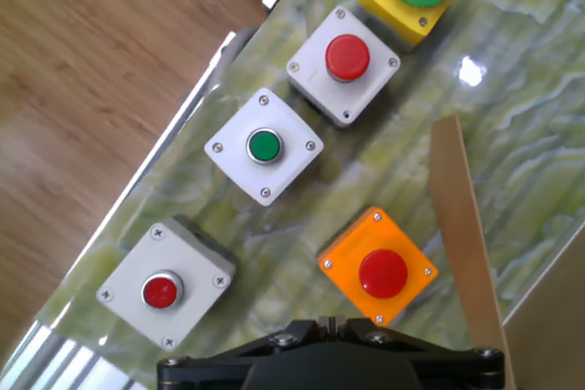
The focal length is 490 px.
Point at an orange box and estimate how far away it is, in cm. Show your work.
Pixel: (364, 260)
Opposite edges: (344, 232), (410, 301)
Apparent span = √((410 - 344)² + (301 - 232)²) = 95 px
Physical span ≈ 8.3 cm
Distance = focal length · physical span / apparent span = 490 · 8.3 / 95 = 42.8 cm
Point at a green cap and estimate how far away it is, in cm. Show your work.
Pixel: (263, 142)
Opposite edges: (248, 146), (281, 146)
Apparent span = 281 - 248 = 33 px
Physical span ≈ 2.7 cm
Distance = focal length · physical span / apparent span = 490 · 2.7 / 33 = 40.1 cm
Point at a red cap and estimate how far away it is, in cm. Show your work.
Pixel: (348, 54)
Opposite edges: (342, 35), (353, 79)
Apparent span = √((353 - 342)² + (79 - 35)²) = 45 px
Physical span ≈ 3.7 cm
Distance = focal length · physical span / apparent span = 490 · 3.7 / 45 = 40.3 cm
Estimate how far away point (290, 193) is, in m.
0.492
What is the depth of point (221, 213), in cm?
47.7
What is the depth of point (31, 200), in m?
1.287
